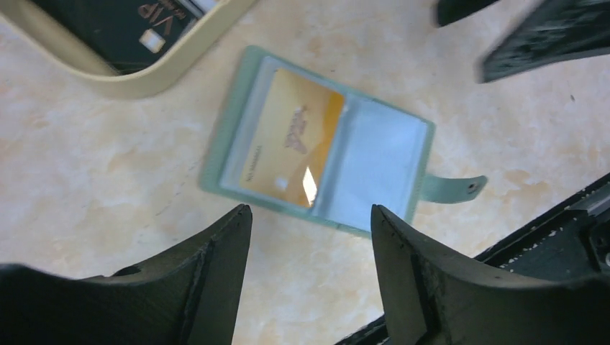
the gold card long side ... 0.086 m
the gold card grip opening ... 0.053 m
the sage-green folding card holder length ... 0.192 m
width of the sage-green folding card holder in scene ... 0.101 m
